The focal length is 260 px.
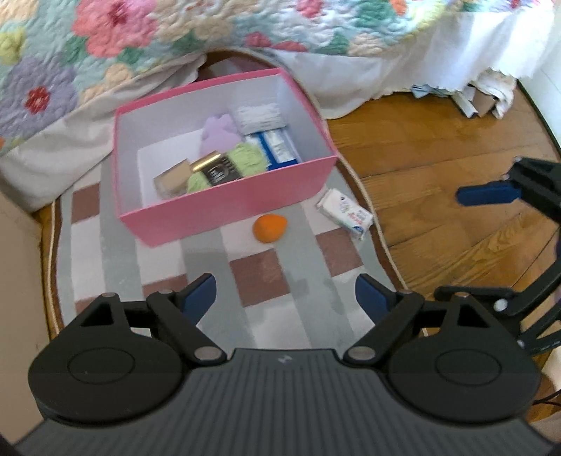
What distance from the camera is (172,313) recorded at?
80mm

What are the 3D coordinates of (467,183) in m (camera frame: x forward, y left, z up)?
(0.498, -0.431, 0.078)

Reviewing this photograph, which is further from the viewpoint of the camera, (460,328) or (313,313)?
(313,313)

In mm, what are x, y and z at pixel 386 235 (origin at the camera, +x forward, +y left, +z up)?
(408, -170, -30)

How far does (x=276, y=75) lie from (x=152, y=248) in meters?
0.34

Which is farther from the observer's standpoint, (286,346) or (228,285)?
(228,285)

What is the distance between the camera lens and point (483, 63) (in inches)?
15.99

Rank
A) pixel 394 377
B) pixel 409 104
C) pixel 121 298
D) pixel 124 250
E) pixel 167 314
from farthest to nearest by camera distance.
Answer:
1. pixel 409 104
2. pixel 124 250
3. pixel 121 298
4. pixel 167 314
5. pixel 394 377

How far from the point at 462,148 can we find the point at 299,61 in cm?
48.1

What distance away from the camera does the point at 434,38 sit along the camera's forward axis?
16.57 inches

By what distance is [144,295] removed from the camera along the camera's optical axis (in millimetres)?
315

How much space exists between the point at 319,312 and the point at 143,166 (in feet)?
1.21

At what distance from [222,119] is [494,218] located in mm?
626

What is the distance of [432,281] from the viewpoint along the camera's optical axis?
0.38 metres

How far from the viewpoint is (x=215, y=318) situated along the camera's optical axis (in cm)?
31.8

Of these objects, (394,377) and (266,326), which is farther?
(266,326)

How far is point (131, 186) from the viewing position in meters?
0.33

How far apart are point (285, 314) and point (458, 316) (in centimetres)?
28.7

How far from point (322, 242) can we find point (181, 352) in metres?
0.33

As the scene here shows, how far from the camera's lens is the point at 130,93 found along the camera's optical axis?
368 millimetres

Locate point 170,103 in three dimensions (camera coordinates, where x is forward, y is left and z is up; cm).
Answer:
(36.3, 17.9, 18.0)

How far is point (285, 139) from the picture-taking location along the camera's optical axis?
437 millimetres

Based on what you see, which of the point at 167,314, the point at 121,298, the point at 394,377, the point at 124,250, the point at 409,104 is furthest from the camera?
the point at 409,104
